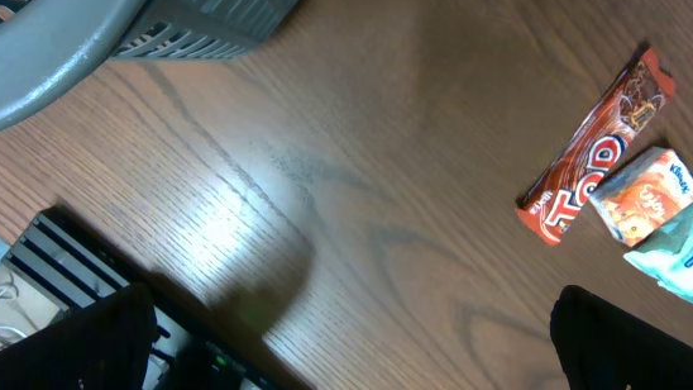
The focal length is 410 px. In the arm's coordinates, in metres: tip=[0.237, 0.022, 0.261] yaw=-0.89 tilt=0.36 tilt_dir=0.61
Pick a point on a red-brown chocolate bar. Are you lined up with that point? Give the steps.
Red-brown chocolate bar: pixel (640, 93)
Going straight down, the gripper lands at: (342, 170)
Error right in the picture ≈ 0.245 m
Error up in the picture ≈ 0.069 m
Picture right, in the arm's axes = (cos(yaw), sin(yaw)) = (cos(-0.89), sin(-0.89)) = (0.629, -0.777)
Picture up, in the arm's axes = (-sin(yaw), cos(yaw)) = (0.777, 0.629)
Move = error right * picture right + error up * picture up = 0.245 * (0.629, -0.777) + 0.069 * (0.777, 0.629) = (0.208, -0.147) m
Goal = tip + move = (0.237, 0.022) + (0.208, -0.147) = (0.445, -0.125) m
Distance to move = sqrt(0.208^2 + (-0.147)^2) = 0.255 m
Lined up (within 0.02 m)? 0.255 >= 0.02, so no
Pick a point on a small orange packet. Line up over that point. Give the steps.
Small orange packet: pixel (640, 199)
Going straight down, the gripper lands at: (342, 170)
Error right in the picture ≈ 0.245 m
Error up in the picture ≈ -0.017 m
Picture right, in the arm's axes = (cos(yaw), sin(yaw)) = (cos(-0.89), sin(-0.89)) = (0.629, -0.777)
Picture up, in the arm's axes = (-sin(yaw), cos(yaw)) = (0.777, 0.629)
Move = error right * picture right + error up * picture up = 0.245 * (0.629, -0.777) + (-0.017) * (0.777, 0.629) = (0.141, -0.201) m
Goal = tip + move = (0.237, 0.022) + (0.141, -0.201) = (0.378, -0.179) m
Distance to move = sqrt(0.141^2 + (-0.201)^2) = 0.246 m
Already lined up (within 0.02 m)? 0.246 >= 0.02, so no
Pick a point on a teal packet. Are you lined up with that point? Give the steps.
Teal packet: pixel (687, 250)
Going straight down, the gripper lands at: (342, 170)
Error right in the picture ≈ 0.285 m
Error up in the picture ≈ -0.058 m
Picture right, in the arm's axes = (cos(yaw), sin(yaw)) = (cos(-0.89), sin(-0.89)) = (0.629, -0.777)
Picture up, in the arm's axes = (-sin(yaw), cos(yaw)) = (0.777, 0.629)
Move = error right * picture right + error up * picture up = 0.285 * (0.629, -0.777) + (-0.058) * (0.777, 0.629) = (0.134, -0.258) m
Goal = tip + move = (0.237, 0.022) + (0.134, -0.258) = (0.371, -0.236) m
Distance to move = sqrt(0.134^2 + (-0.258)^2) = 0.291 m
Lined up (within 0.02 m)? 0.291 >= 0.02, so no
